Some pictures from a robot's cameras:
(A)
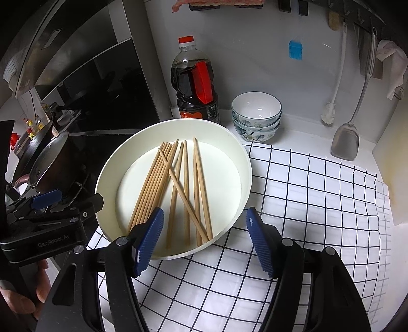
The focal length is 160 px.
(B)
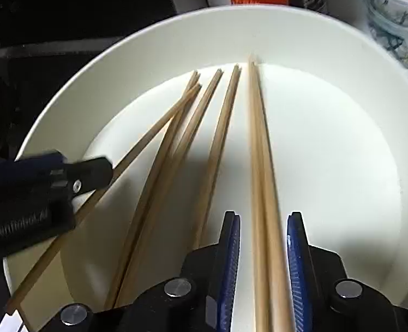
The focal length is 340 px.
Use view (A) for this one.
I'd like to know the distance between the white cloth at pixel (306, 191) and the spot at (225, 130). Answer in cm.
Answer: 21.0
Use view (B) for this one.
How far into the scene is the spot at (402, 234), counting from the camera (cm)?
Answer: 17.4
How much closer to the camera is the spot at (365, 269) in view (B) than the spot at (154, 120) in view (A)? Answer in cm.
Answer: 25.4
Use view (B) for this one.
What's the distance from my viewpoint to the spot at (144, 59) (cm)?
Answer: 29.6
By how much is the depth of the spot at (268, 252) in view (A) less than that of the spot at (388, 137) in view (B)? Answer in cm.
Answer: 13.6
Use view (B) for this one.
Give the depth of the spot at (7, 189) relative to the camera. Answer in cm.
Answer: 12.2
